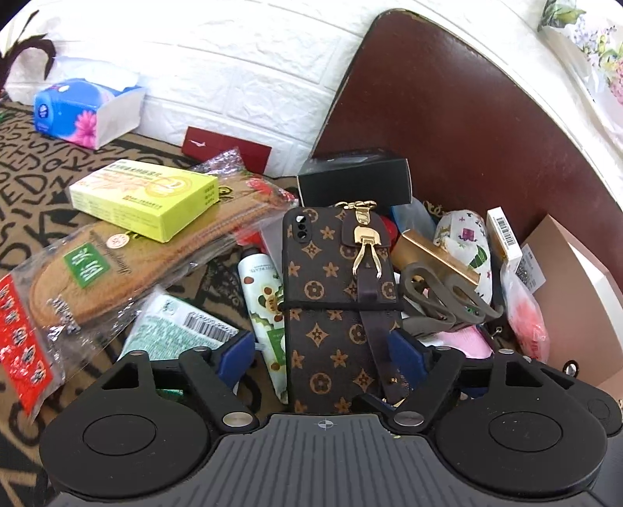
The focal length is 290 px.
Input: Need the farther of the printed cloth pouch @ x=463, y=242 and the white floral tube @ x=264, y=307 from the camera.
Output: The printed cloth pouch, by depth.
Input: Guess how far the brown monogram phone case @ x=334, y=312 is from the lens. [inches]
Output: Its depth is about 6.4 inches.
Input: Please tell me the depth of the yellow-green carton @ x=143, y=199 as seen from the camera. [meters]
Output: 0.162 meters from the camera.
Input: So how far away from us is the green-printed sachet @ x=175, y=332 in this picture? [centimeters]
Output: 12.7 centimeters from the camera.
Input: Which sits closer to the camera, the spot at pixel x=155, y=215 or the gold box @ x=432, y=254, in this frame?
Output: It's the spot at pixel x=155, y=215.
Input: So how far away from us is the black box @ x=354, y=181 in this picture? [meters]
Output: 0.249 meters, roughly.
